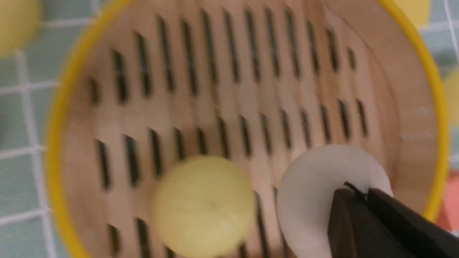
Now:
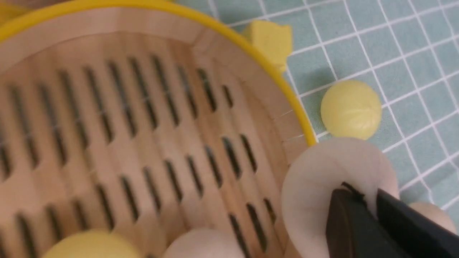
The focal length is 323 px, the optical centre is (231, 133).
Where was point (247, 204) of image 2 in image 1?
hidden
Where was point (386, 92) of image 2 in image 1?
out of view
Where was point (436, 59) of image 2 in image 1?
out of view
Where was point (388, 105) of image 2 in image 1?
out of view
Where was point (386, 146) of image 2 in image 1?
out of view
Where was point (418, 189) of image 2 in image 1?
out of view
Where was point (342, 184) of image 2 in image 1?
on the gripper
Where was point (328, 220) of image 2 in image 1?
on the gripper
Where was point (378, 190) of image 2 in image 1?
on the gripper
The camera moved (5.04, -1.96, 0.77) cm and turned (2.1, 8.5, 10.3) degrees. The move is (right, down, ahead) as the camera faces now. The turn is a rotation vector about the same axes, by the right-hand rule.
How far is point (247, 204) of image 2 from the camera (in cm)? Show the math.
Match in image 1: hidden, so can't triangulate
Depth by eye ~ 22.2 cm
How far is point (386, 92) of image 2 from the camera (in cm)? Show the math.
Match in image 1: out of view, so can't triangulate
Depth by eye ~ 34.4 cm
